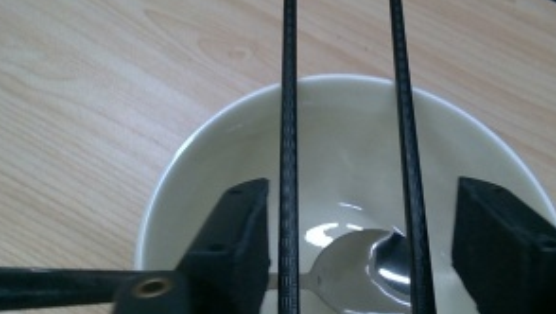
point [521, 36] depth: 26.4 cm
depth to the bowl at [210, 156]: 12.9 cm
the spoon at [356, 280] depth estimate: 14.0 cm
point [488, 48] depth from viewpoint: 25.6 cm
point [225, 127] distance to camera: 13.0 cm
